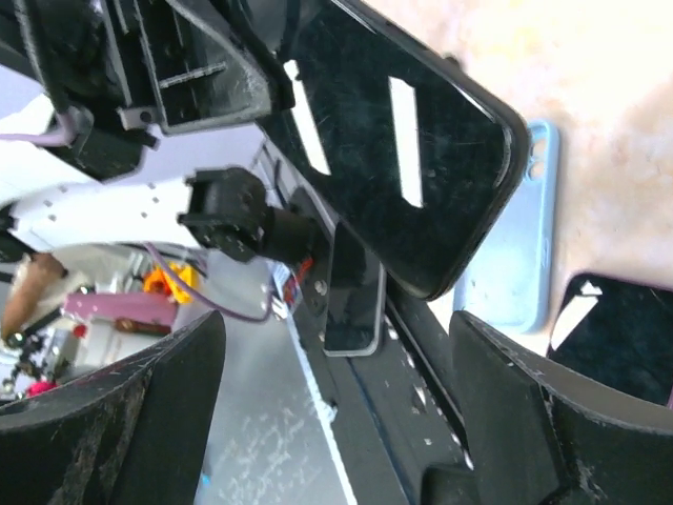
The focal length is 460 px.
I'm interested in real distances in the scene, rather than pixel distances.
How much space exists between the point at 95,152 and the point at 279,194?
354 millimetres

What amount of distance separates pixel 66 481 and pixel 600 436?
2.96 inches

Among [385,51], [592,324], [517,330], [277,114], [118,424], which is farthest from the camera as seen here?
[517,330]

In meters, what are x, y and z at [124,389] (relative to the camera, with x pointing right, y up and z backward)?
(-0.039, -0.025, -0.084)

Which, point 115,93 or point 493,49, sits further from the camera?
point 493,49

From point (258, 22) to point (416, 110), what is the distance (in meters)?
0.092

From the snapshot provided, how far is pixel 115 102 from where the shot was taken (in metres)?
0.323

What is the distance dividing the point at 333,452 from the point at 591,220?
29.5cm

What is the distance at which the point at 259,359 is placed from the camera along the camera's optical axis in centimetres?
58.8

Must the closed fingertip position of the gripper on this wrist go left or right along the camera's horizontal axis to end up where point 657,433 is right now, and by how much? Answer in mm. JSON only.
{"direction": "right", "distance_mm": 37}

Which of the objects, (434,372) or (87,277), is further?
(87,277)

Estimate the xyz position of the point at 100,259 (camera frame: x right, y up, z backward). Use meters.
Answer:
(-0.755, -0.022, -1.473)

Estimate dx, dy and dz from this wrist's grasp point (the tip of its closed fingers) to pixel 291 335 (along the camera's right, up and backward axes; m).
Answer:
(-0.053, -0.076, -0.389)

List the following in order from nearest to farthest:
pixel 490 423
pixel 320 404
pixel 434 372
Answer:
pixel 490 423 → pixel 434 372 → pixel 320 404

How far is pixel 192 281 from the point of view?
34.69 inches

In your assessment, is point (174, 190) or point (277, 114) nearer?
point (277, 114)

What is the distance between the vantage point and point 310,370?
1.586 feet

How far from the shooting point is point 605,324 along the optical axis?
0.246 meters

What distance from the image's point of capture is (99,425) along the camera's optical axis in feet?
0.237

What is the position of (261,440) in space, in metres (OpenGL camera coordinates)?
(-0.087, -0.218, -0.528)

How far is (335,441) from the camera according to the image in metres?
0.419

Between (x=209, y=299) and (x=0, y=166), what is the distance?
43.9 cm

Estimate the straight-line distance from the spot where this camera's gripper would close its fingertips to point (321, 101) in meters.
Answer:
0.079

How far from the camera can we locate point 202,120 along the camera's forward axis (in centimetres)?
20.8

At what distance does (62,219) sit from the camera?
0.483 meters

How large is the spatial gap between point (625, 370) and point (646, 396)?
1.5cm

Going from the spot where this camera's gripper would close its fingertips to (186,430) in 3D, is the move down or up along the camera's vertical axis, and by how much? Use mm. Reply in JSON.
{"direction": "down", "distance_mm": 22}
